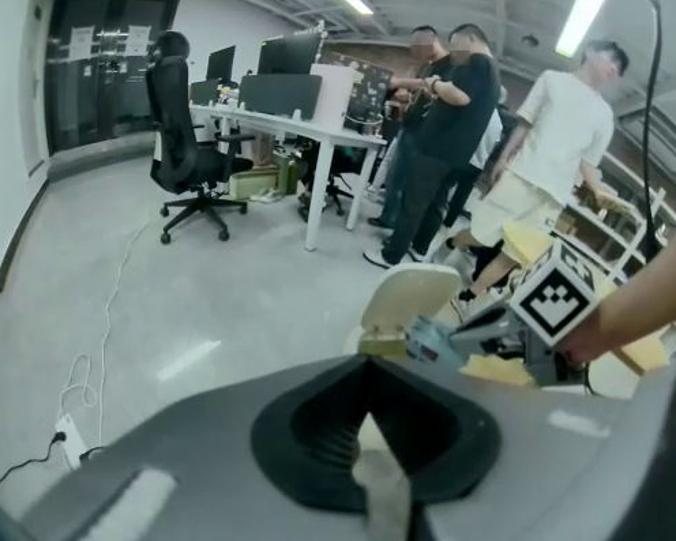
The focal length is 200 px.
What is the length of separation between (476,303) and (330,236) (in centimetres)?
119.9

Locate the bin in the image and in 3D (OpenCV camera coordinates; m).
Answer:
(406, 300), at (0.140, 0.063, 0.405)

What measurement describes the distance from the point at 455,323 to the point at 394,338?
0.83 m

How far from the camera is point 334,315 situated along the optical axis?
1.01m

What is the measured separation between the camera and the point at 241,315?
90.4cm

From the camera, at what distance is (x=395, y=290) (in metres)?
0.38

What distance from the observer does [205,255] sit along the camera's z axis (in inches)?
44.30

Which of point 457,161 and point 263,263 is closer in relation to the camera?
point 457,161

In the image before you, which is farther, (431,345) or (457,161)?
(457,161)

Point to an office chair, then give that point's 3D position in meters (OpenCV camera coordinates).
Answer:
[187,147], at (-0.792, -0.603, 0.842)

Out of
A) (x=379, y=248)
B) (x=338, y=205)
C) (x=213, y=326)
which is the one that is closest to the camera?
(x=213, y=326)

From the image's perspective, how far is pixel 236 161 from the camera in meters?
1.15

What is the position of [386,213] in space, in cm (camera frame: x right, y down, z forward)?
(43.8, -52.5, 179.3)

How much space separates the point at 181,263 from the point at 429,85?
1.61 m

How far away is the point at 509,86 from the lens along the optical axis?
1.74 m

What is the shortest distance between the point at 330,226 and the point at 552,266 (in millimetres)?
1608

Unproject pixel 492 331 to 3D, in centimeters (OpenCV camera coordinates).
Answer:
(18.5, 7.9, 20.5)

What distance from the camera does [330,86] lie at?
799mm

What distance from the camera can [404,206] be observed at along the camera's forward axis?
1120 millimetres
